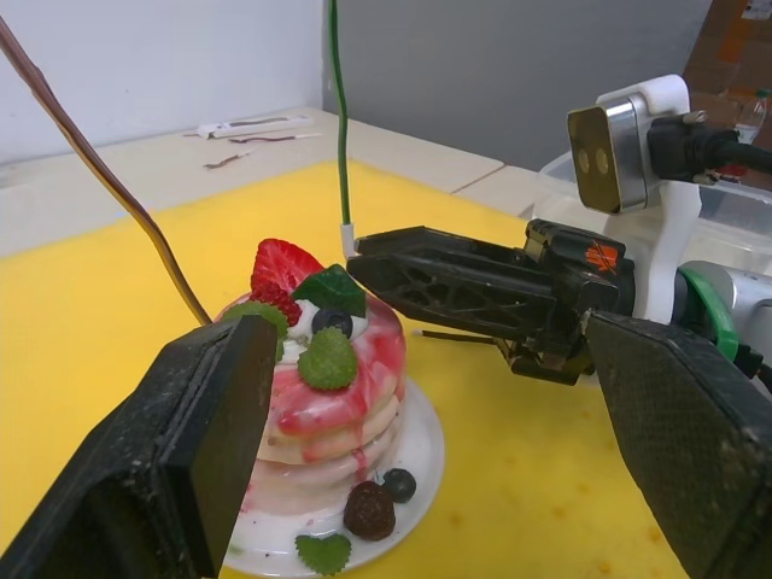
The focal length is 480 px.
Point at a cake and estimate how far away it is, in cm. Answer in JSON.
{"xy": [331, 433], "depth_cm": 15.7}
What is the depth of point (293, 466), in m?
0.16
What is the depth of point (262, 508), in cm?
16.7
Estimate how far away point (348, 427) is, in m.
0.16
